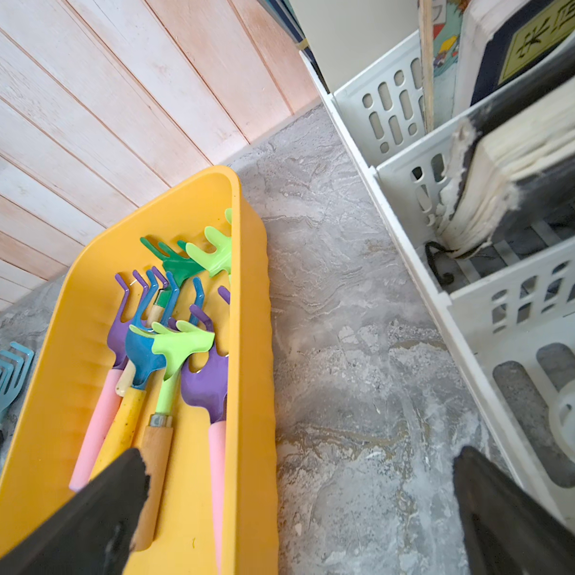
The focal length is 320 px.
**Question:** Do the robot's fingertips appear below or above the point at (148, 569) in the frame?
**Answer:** above

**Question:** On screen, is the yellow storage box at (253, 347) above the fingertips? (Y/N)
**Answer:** Y

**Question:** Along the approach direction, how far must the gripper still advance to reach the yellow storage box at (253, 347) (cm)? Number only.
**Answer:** 11.2

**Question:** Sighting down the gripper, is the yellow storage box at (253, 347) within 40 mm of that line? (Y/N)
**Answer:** N

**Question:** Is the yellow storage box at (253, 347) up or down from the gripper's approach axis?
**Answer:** down

